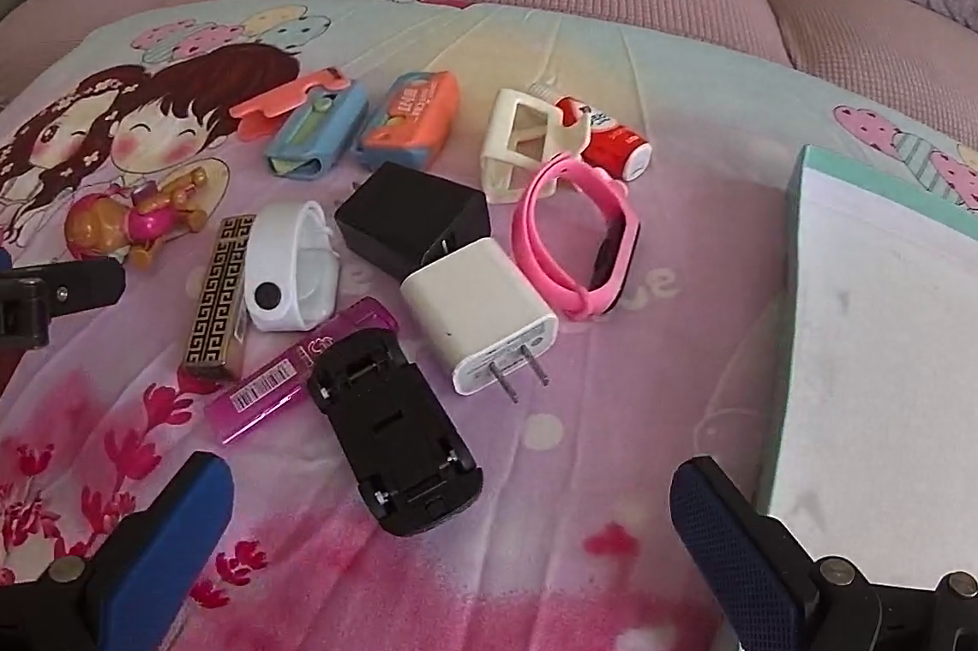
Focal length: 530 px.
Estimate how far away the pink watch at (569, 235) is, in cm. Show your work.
True size ≈ 4.8 cm
Endpoints: (517, 206), (628, 268)
Apparent size = √((628 − 517)² + (268 − 206)²) = 127 px
Depth = focal length × true size / apparent size = 530 × 4.8 / 127 = 20.0 cm
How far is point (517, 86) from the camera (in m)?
0.284
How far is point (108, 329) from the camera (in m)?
0.212
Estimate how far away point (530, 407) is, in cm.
17.9
